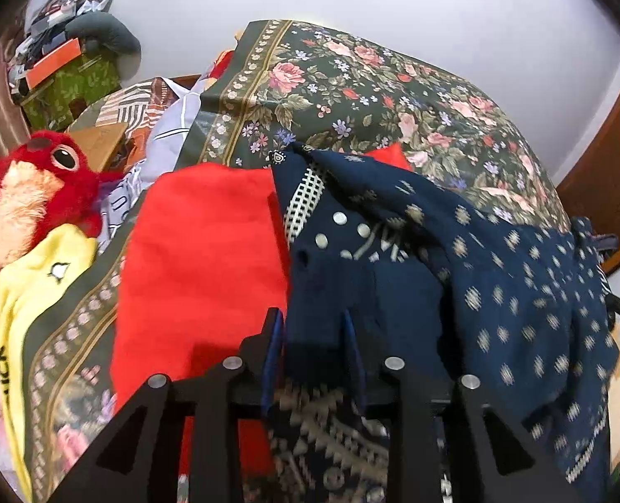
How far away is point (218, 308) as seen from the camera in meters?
0.140

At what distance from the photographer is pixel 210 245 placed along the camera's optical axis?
164 millimetres

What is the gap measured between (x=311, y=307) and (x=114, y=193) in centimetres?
34.9

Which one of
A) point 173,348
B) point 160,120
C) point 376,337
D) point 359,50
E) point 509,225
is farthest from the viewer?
point 359,50

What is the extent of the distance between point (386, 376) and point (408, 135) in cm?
36.1

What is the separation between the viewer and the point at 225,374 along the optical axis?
0.070 meters

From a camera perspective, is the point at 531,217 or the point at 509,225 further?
the point at 531,217

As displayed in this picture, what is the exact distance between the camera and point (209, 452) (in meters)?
0.043

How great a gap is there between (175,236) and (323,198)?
4.11 inches

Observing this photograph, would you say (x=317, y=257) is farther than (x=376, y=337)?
Yes

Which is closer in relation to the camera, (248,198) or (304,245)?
(304,245)

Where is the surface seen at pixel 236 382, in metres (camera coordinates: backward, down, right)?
(-0.069, 0.041, -0.023)

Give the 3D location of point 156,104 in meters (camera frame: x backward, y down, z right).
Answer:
(-0.515, -0.402, -0.421)

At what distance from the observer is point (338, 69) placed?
0.962 ft

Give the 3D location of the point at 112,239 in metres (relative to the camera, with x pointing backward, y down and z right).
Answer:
(-0.206, -0.012, -0.204)

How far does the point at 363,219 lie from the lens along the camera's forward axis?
15.3cm

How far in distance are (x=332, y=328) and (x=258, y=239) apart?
0.088 m

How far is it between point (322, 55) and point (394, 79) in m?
0.148

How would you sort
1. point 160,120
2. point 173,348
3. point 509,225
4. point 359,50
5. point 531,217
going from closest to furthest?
point 173,348 → point 509,225 → point 531,217 → point 160,120 → point 359,50

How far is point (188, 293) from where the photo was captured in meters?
0.141

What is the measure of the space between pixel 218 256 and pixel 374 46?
1.618ft

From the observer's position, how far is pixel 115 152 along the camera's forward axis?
1.231 feet

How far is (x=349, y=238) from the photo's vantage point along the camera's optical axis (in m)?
0.149
